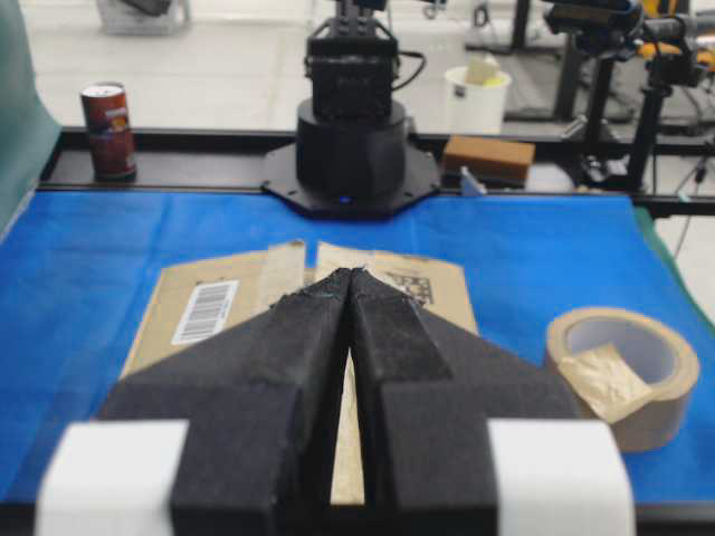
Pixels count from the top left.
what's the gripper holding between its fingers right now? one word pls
nothing
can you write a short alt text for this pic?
a dark two-fingered gripper over a blue-covered table with cardboard, a roll of tape and a can.
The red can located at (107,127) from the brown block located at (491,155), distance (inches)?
Approx. 18 in.
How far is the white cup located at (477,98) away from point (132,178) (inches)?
Approx. 68 in.
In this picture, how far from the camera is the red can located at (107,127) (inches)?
Approx. 32 in.
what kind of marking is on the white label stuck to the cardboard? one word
barcode
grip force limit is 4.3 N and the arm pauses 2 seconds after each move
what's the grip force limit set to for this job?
the grip force limit is 4.3 N.
